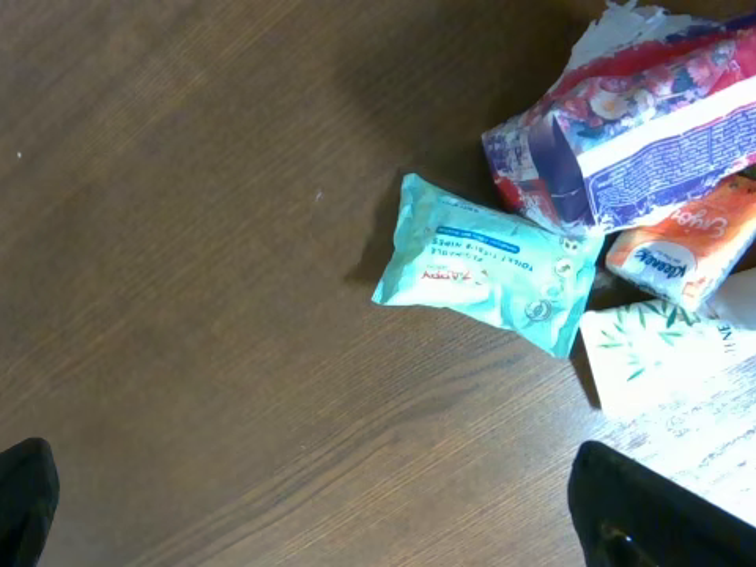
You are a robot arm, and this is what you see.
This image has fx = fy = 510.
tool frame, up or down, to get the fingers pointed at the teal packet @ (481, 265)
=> down
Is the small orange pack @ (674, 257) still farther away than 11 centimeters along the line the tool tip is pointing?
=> yes
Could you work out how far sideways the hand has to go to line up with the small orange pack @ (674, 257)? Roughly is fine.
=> right 20 centimeters
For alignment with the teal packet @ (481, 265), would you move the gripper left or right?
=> right
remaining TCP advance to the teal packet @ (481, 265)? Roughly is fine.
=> 21 centimeters
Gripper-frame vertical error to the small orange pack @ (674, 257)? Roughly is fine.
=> down 3 centimeters
